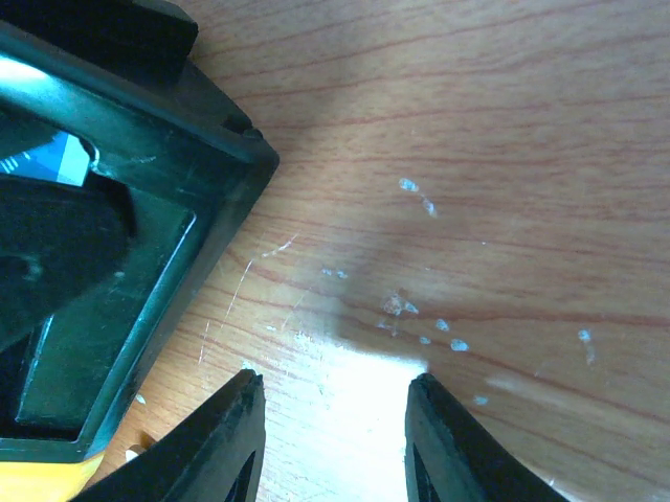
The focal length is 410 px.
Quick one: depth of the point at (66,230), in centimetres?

Roughly 6.7 cm

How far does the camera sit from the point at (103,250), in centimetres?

Roughly 7.4 cm

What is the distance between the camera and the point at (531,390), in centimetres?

Roughly 8.3 cm

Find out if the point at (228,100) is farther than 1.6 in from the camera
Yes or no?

Yes

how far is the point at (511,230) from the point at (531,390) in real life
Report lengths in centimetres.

Roughly 3.3 cm

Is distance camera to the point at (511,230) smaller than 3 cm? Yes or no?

No

